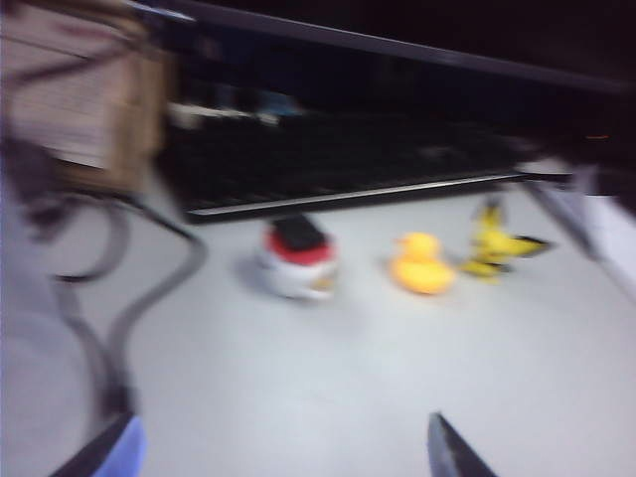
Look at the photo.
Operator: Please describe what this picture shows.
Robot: The picture is a blurry view of a pale tabletop on which three small, colorful objects stand in front of a black keyboard, with dark cables to the left and gripper tips at the lower edge.
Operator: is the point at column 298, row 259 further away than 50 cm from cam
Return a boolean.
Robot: false
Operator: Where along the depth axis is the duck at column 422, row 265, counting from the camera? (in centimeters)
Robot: 37.9 cm
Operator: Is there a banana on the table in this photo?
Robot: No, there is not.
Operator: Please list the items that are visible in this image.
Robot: Visible are a yellow duck, a yellow figure with black tips, a rounded white, red and black object, a black keyboard, dark cables and a brown box-like item.
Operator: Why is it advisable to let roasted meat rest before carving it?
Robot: Resting allows the juices to redistribute, so that less liquid is lost when the meat is cut.
